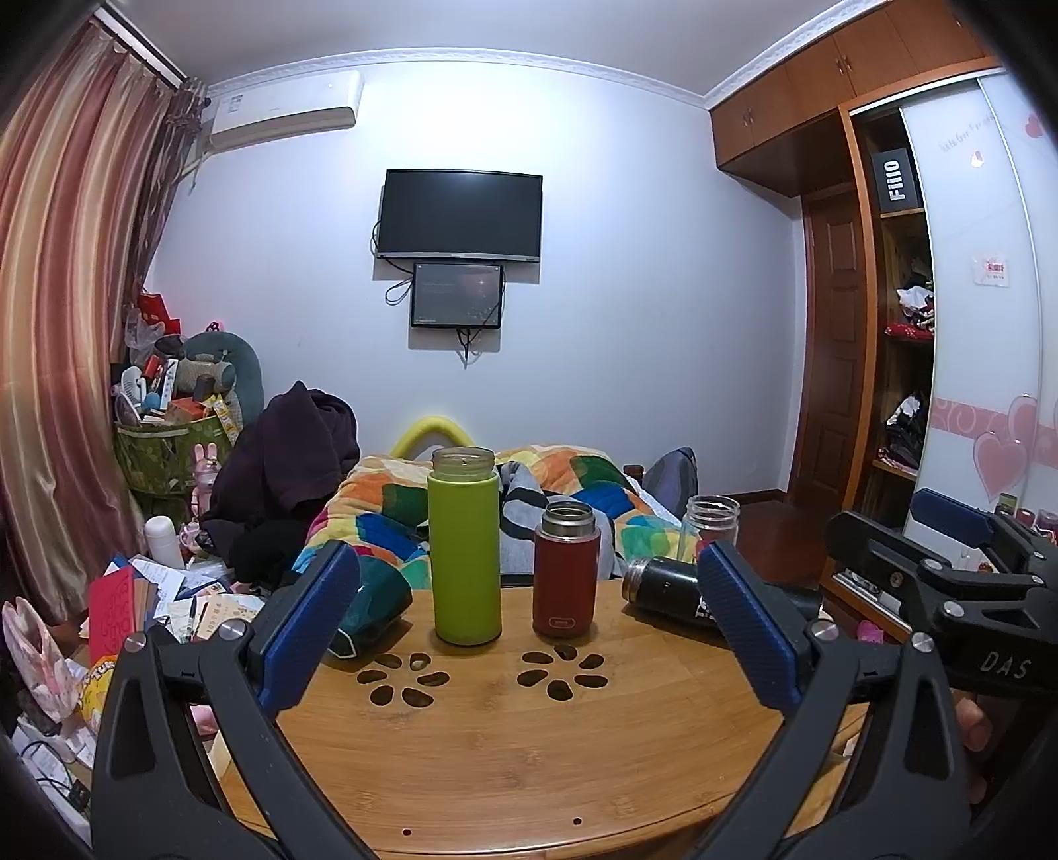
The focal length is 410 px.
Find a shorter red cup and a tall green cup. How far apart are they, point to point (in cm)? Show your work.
Shorter red cup: pixel (567, 569), depth ~ 34.3 cm
Tall green cup: pixel (464, 546), depth ~ 32.8 cm
Gap across the image ~ 9.2 cm
Depth gap = 34.3 - 32.8 = 1.5 cm
Straight-line distance = sqrt(gap across the image**2 + depth gap**2) = sqrt(9.2**2 + 1.5**2) = 9.3 cm
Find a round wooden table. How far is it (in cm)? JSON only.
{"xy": [529, 760], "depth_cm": 20.4}
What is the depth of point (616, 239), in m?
1.85
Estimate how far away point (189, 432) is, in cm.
118.2
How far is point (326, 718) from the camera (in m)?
0.22
